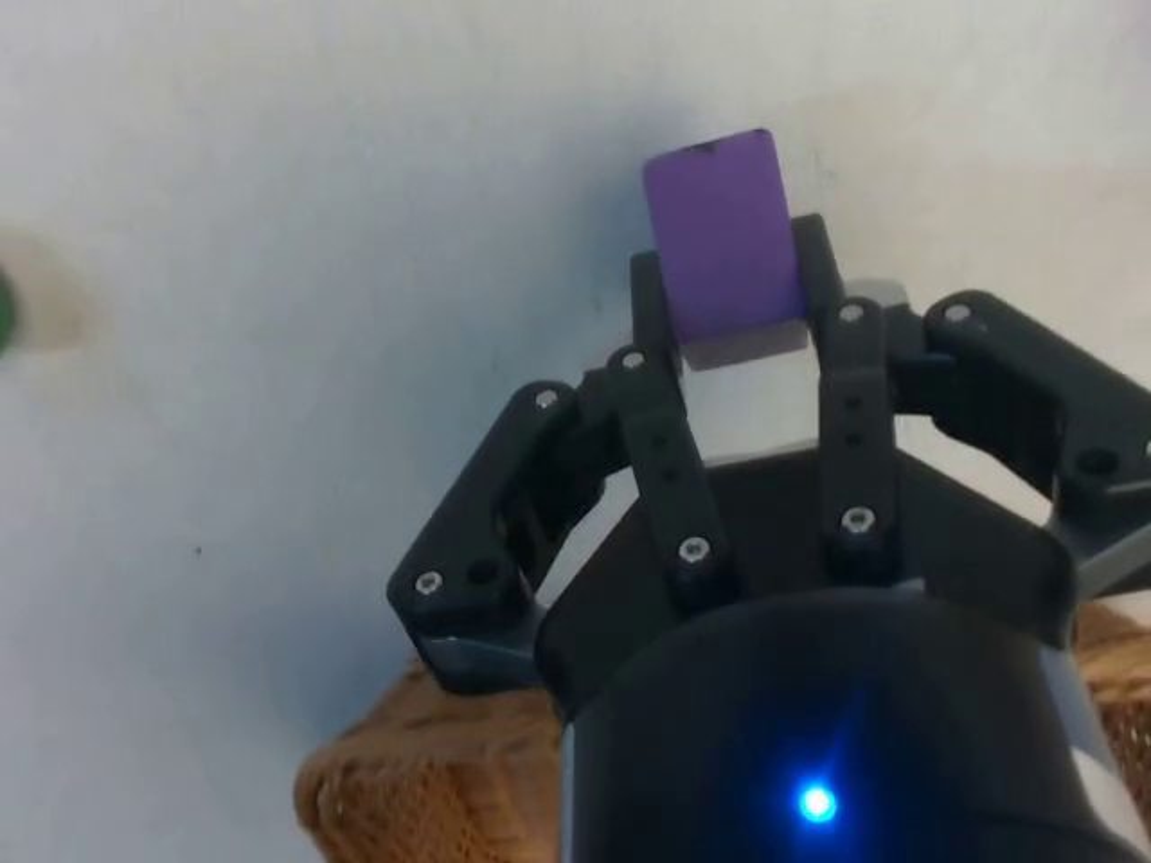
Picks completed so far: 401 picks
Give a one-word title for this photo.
Grasping
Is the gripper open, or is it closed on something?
The gripper is closed on an object held between its fingers.
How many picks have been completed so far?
401 picks
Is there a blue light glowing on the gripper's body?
Yes, a blue light is glowing on the gripper's body.
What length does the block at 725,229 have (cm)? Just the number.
4.1
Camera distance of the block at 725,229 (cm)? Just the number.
20.5
